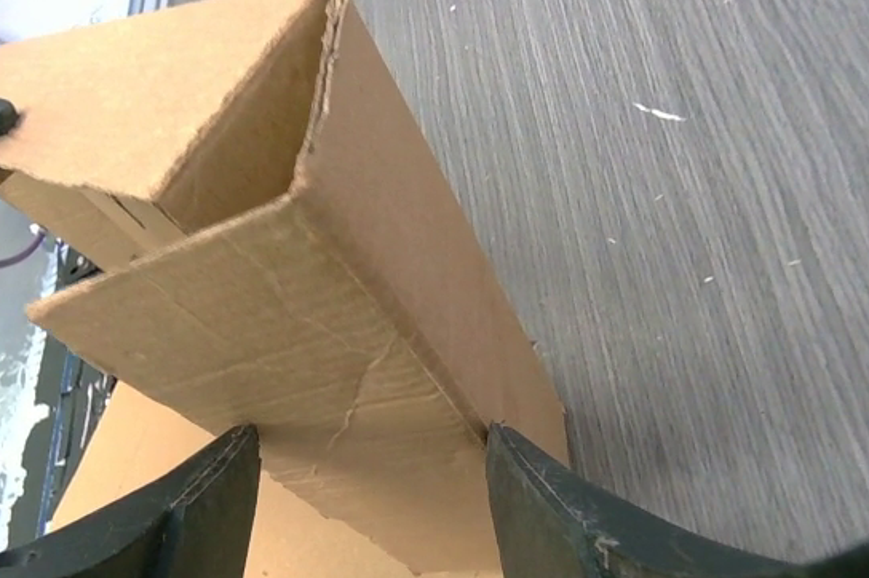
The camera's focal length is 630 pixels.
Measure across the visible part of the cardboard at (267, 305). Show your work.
Physical size ≈ 19.3 cm
Endpoints: (121, 23), (398, 557)
Size in the image = √((398 - 121)² + (557 - 23)²) = 602 px
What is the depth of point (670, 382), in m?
0.229
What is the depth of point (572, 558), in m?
0.083
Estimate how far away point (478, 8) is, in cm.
35.2
